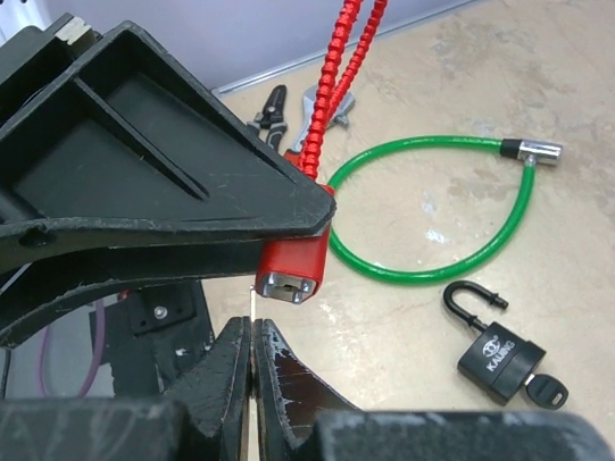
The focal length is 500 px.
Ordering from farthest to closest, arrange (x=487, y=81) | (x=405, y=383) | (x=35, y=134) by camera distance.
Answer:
1. (x=487, y=81)
2. (x=405, y=383)
3. (x=35, y=134)

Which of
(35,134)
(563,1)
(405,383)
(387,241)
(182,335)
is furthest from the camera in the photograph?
(563,1)

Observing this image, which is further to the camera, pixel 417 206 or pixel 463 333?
pixel 417 206

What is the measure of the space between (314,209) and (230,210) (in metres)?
0.023

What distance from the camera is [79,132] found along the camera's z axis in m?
0.137

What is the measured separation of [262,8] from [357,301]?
443 mm

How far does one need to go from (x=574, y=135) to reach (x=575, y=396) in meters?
0.292

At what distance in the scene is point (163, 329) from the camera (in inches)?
19.60

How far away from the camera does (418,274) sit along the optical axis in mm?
495

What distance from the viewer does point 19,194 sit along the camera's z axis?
12.9 cm

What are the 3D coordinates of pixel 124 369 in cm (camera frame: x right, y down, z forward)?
(-18.4, 14.0, 47.8)

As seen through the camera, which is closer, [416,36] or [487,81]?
[487,81]

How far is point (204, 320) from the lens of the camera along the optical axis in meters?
0.501

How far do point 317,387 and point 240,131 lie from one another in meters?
0.080

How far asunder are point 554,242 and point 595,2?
1.253 ft

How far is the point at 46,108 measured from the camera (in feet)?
0.412

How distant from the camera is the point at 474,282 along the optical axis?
1.604 ft

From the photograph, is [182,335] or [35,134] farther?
[182,335]

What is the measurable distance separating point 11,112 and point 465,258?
0.445 metres

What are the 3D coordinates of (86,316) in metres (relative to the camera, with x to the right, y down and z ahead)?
(-0.242, 0.094, 0.518)

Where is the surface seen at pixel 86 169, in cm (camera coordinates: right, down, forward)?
(-6.2, -1.7, 13.4)

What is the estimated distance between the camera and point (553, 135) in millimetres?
573

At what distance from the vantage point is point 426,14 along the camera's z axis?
2.469 feet
